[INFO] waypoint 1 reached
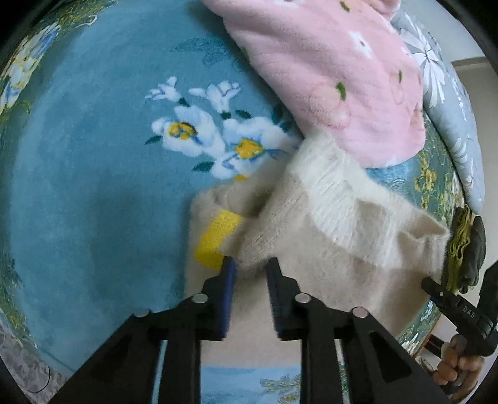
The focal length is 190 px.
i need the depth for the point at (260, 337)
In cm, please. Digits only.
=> 13.3
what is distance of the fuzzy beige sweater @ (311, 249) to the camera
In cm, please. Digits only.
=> 14.0
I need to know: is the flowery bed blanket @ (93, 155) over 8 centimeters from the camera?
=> yes
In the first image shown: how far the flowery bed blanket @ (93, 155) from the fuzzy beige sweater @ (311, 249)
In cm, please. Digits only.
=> 20.4
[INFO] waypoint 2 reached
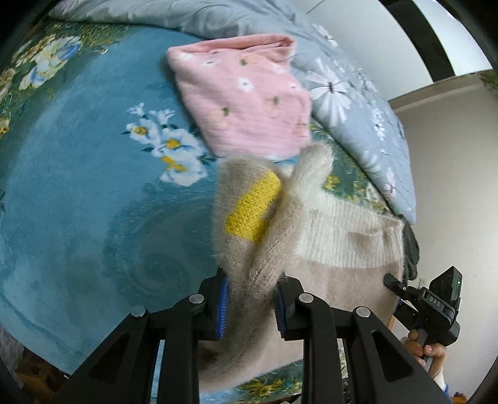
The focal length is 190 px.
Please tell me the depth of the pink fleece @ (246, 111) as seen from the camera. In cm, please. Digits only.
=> 31.3
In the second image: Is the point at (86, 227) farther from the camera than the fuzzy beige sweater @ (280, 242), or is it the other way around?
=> point at (86, 227)
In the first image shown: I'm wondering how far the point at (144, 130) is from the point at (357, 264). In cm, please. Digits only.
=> 21.9
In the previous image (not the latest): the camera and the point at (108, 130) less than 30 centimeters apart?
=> yes
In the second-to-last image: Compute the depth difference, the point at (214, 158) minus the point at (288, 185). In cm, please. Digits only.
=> 2.7
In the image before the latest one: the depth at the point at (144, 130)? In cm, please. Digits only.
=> 13.5
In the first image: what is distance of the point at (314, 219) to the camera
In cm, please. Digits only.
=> 13.8
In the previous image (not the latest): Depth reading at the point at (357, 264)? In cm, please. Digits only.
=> 14.5
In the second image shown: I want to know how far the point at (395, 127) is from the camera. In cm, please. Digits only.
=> 84.4
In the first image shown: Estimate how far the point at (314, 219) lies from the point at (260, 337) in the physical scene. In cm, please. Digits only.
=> 10.4
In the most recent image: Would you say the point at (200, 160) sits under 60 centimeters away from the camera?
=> yes
